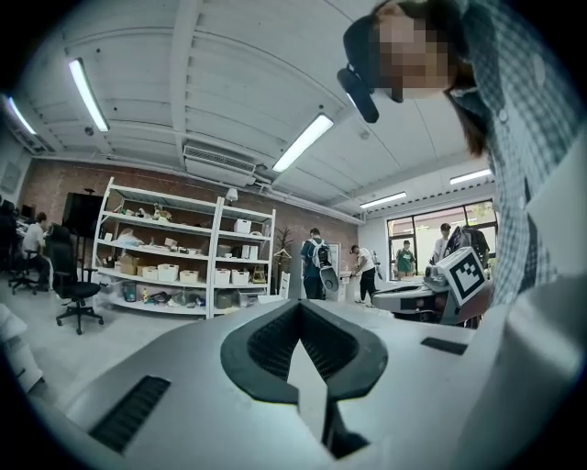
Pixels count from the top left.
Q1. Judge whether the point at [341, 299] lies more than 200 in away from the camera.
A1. no

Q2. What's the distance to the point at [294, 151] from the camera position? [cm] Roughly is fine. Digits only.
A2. 171

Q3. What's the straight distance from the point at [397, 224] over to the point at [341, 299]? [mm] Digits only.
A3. 3160

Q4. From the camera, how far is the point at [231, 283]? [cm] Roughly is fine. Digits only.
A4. 208

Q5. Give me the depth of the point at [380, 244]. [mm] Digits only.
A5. 4487

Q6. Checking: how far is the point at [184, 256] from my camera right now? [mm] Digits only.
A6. 1680

